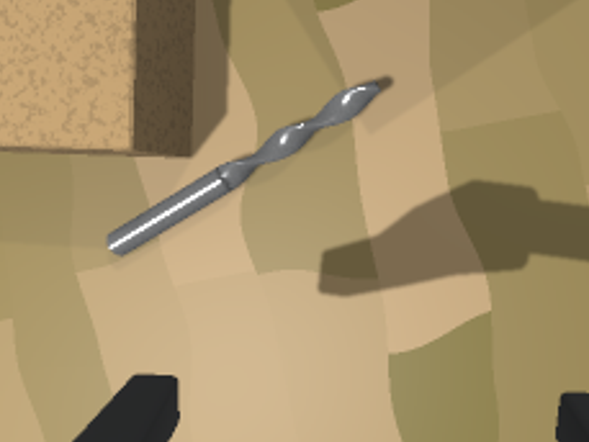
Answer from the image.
What's the z-distance of the spot at pixel column 518, row 425 from the camera? No need to be exact. Spell it out.
=> seventeen centimetres
From where this photo was taken, how far away is the spot at pixel column 420, row 381? No need to be exact. Spell it out.
=> eighteen centimetres
please estimate depth for the spot at pixel column 513, row 373
No need to be exact. Spell it out.
=> seventeen centimetres
Is the spot at pixel column 189, row 186 further back in the scene than the spot at pixel column 587, row 188?
=> yes
In this picture, how far from the camera is the spot at pixel column 335, row 116? No need to be exact. Spell it out.
=> seventeen centimetres
distance from camera to the spot at pixel column 402, row 245? No need to be exact. Spell it out.
=> eighteen centimetres
The spot at pixel column 513, row 373 and the spot at pixel column 189, row 186: distance? No need to be exact. Spell it out.
=> ten centimetres
